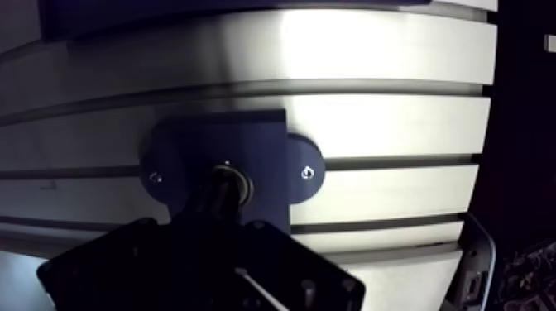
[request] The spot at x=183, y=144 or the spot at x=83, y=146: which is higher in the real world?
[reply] The spot at x=183, y=144
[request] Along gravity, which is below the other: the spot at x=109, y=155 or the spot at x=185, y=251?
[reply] The spot at x=109, y=155
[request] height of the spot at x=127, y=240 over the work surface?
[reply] 8.8 centimeters
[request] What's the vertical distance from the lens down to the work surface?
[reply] 17.9 centimeters
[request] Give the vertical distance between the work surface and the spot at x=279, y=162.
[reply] 2.5 centimeters
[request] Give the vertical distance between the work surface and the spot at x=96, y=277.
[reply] 10.6 centimeters
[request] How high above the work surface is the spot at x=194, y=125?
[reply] 2.0 centimeters
